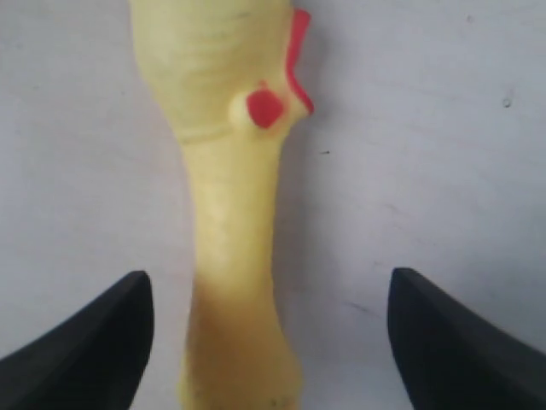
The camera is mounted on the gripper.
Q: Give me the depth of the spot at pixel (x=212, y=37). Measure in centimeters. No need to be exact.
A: Around 12 centimeters.
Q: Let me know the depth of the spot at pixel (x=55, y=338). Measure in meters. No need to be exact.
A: Estimated at 0.08 meters.
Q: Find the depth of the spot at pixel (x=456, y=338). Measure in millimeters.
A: 81 millimeters from the camera.
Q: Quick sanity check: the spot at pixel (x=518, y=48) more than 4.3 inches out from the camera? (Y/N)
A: Y.
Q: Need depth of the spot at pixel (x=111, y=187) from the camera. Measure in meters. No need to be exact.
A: Approximately 0.15 meters.
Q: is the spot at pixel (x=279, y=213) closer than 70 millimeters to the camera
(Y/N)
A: N.
